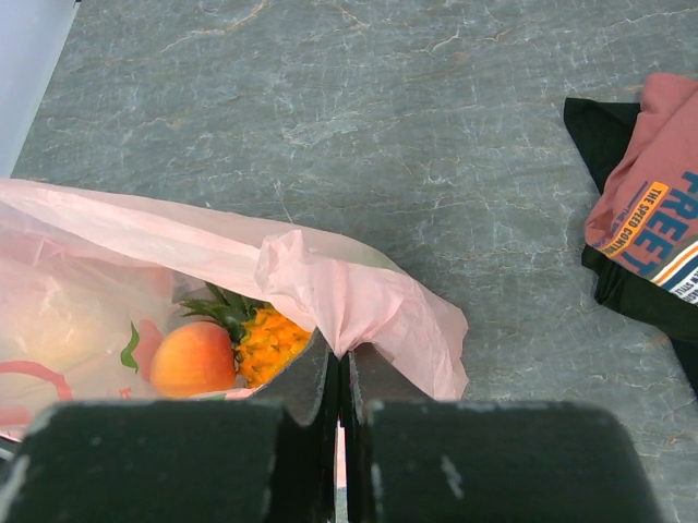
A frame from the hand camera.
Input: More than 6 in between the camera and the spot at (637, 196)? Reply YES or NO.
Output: YES
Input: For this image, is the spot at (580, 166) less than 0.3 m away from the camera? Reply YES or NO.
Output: NO
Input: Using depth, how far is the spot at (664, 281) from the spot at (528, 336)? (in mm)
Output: 124 mm
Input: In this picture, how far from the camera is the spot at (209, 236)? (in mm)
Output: 228 mm
